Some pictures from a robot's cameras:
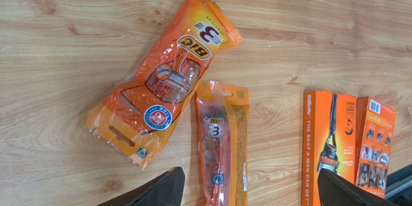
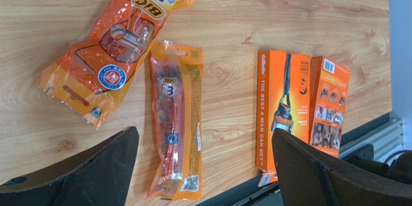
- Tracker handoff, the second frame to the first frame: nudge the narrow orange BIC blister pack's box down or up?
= down
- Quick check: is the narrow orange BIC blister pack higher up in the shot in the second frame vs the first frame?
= yes
